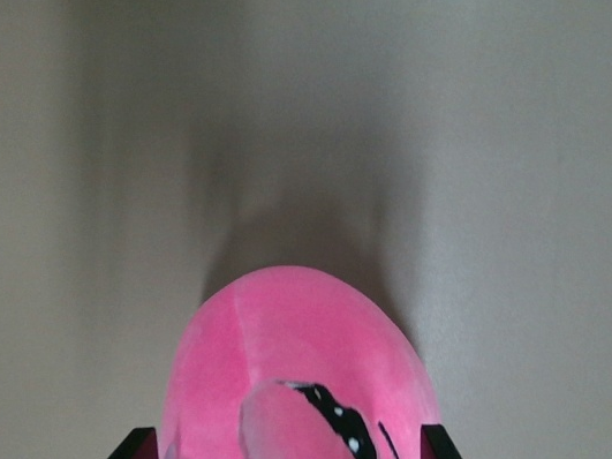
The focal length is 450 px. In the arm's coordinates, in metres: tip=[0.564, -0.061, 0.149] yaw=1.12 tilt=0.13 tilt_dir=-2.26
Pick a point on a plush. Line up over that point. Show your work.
Plush: at (293, 375)
Where the gripper would land: (290, 434)
Gap right in the image ≈ -0.002 m
Gap up in the image ≈ 0.017 m
Image right, in the arm's axes = (cos(yaw), sin(yaw)) = (cos(1.12), sin(1.12)) = (0.436, 0.900)
Image up, in the arm's axes = (-sin(yaw), cos(yaw)) = (-0.900, 0.436)
Move = gap right · image right + gap up · image up = -0.002 · (0.436, 0.900) + 0.017 · (-0.900, 0.436) = (-0.016, 0.006) m
Goal = tip + move = (0.564, -0.061) + (-0.016, 0.006) = (0.548, -0.055) m
Distance to move = √((-0.016)² + 0.006²) = 0.017 m
Lined up already (within 0.02 m)? 0.017 < 0.02, so yes
